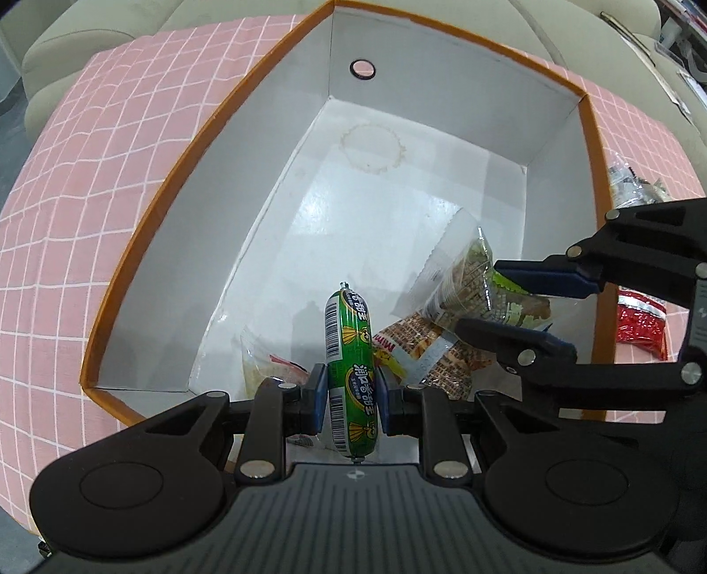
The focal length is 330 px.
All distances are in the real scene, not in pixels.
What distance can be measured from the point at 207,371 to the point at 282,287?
77 millimetres

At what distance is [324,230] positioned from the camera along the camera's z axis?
0.235 m

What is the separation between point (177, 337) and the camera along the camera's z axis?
0.165 meters

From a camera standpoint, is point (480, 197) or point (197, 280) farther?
point (480, 197)

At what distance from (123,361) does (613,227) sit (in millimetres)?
219

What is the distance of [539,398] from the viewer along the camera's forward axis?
0.094 m

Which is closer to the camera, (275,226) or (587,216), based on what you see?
(587,216)

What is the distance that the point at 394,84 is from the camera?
0.786 feet

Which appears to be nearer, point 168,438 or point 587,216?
point 168,438

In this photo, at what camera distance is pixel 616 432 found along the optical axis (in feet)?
0.203

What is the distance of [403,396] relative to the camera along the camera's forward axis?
0.106 meters

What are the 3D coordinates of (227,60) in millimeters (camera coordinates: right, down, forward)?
(-146, -269, 285)

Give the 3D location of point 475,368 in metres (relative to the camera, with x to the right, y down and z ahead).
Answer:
(0.066, 0.040, 0.170)

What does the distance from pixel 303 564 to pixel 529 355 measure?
0.098 meters

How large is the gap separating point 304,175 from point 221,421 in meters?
0.208

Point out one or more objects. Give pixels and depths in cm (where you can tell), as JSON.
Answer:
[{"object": "brownish ring stain", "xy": [373, 148]}, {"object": "table", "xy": [88, 176], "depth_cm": 23.0}, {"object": "green sausage", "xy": [351, 370], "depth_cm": 14.0}, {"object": "box", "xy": [212, 132], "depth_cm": 12.8}]

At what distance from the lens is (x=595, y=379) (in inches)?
3.06

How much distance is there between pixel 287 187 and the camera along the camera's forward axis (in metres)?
0.241
